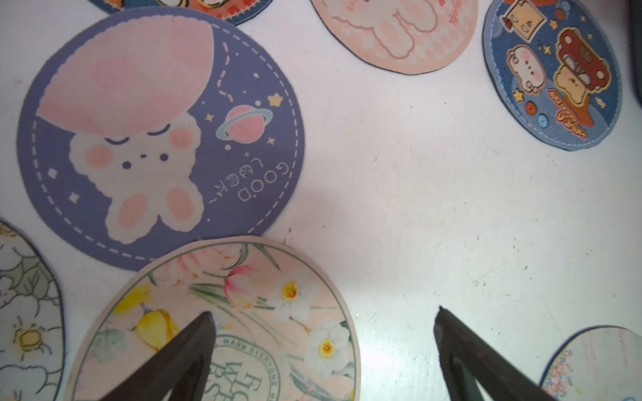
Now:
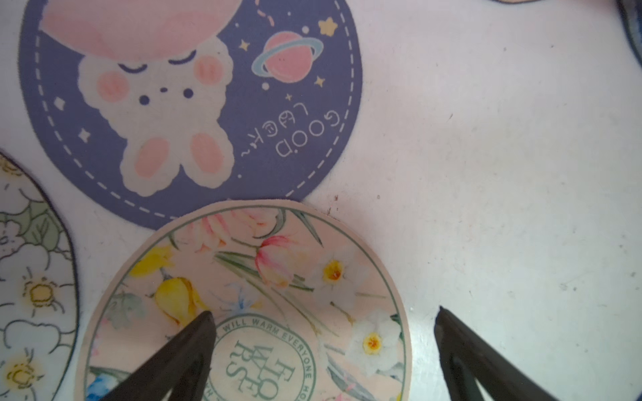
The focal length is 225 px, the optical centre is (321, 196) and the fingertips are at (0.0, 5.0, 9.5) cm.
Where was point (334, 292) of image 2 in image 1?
[292, 308]
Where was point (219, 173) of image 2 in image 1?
[191, 219]
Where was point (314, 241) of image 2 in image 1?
[273, 267]
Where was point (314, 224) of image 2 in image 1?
[272, 253]
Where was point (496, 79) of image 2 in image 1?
[407, 129]
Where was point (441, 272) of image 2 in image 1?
[379, 282]
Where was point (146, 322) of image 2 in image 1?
[128, 354]
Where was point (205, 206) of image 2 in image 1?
[179, 247]
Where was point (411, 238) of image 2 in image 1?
[352, 256]
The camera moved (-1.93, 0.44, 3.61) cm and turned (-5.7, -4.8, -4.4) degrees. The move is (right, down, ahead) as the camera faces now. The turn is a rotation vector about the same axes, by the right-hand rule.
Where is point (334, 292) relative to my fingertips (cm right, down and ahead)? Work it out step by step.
Match in image 1: (292, 308)
Lens distortion: small
Corrected for the turn = (292, 308) rotated by (5.7, 4.8, 4.4) degrees = (305, 279)
Parallax in x = 305 − 334 = -29 px
Pixels from centre = 305 − 321 = -16 px
Depth = (focal length × move right − pixels from centre × move ahead) ÷ parallax = (225 × (-1.93) − (-16) × 3.61) ÷ (-29) = (-434.25 − (-57.76)) ÷ (-29) = -376.49 ÷ (-29) = 13.0 cm
Right of the camera ≈ 0.7 cm
Down from the camera ≈ 5.2 cm
Offset = (right, down, depth) − fingertips = (0.7, 5.2, 13.0) − (0.0, 5.0, 9.5) = (0.7, 0.2, 3.5) cm
Between the fingers? no
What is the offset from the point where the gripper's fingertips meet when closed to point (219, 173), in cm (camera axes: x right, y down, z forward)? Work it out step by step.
Match in image 1: (191, 219)
Lens distortion: small, but non-square pixels can throw off triangulation
Estimated depth ≈ 12.5 cm
Right of the camera = (x − centre x) × depth ÷ focal length = (219 − 321) × 12.5 ÷ 225 = -5.7 cm
Down from the camera = (y − centre y) × depth ÷ focal length = (173 − 196) × 12.5 ÷ 225 = -1.3 cm
Offset = (right, down, depth) − fingertips = (-5.7, -1.3, 12.5) − (0.0, 5.0, 9.5) = (-5.7, -6.3, 3.0) cm
Between the fingers? no
